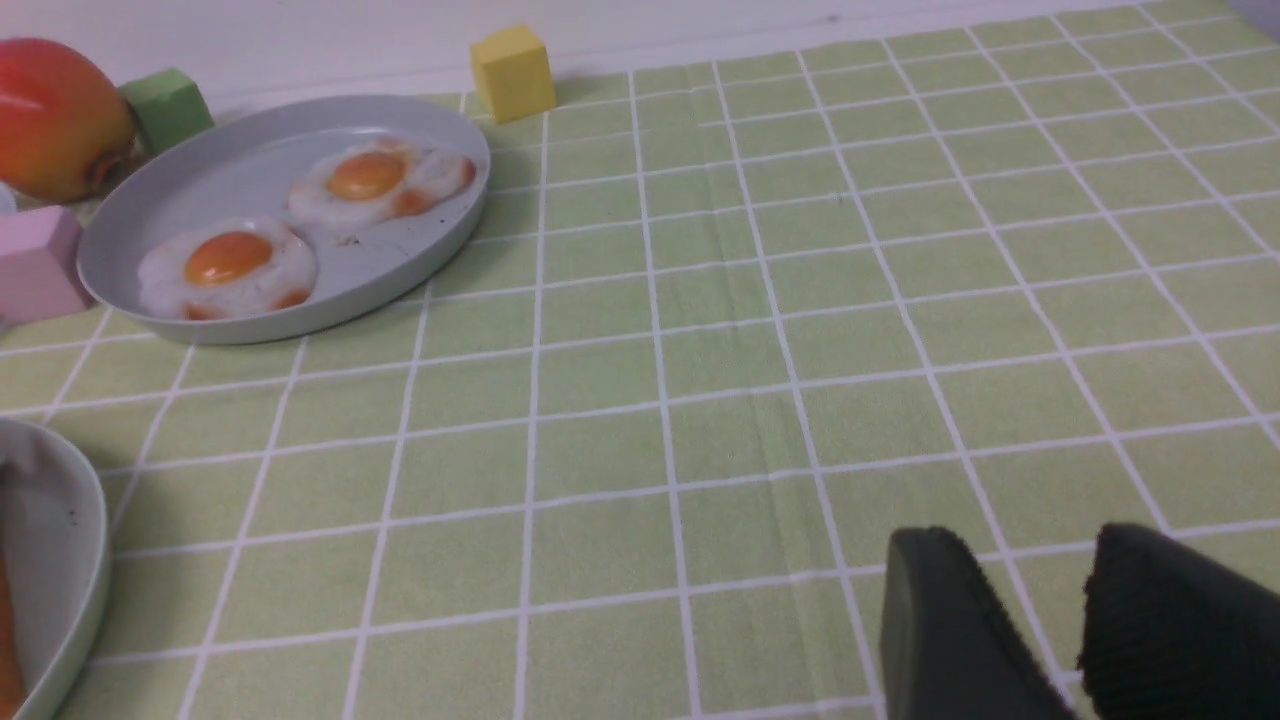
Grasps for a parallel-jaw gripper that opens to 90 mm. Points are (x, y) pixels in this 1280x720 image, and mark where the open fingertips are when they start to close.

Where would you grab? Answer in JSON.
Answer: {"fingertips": [[256, 311], [266, 380]]}

